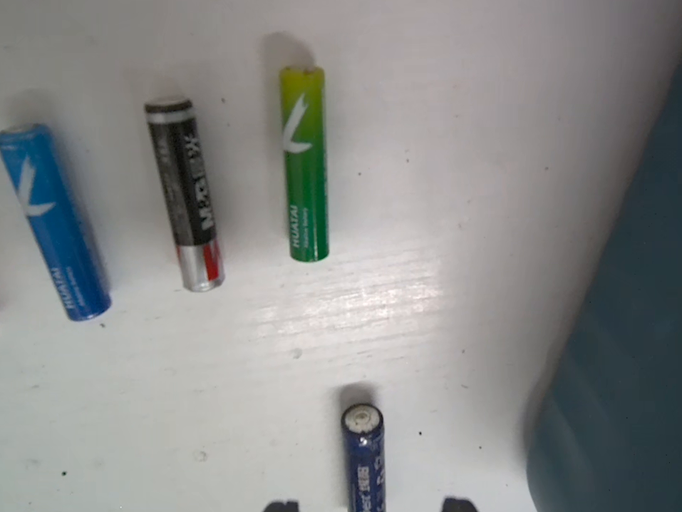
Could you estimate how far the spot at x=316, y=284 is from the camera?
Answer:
Depth: 13.4 centimeters.
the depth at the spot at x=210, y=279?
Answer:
12.0 centimeters.
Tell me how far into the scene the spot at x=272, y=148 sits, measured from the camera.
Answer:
It's about 11.8 centimeters away.
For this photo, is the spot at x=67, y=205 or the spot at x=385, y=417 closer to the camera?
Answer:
Looks like the spot at x=67, y=205.
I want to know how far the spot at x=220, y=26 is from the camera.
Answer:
Roughly 10.5 centimeters.
